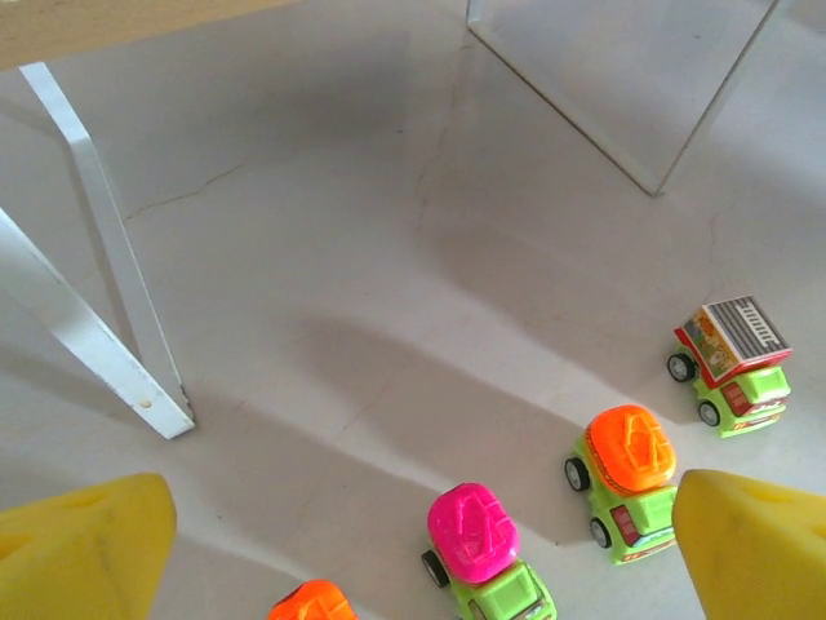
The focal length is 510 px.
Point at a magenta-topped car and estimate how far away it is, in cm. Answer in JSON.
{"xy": [471, 558], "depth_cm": 15.7}
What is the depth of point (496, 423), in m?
0.217
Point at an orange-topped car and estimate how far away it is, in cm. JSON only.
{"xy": [624, 459], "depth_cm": 17.5}
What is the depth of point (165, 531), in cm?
9.3
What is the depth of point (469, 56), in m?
0.365
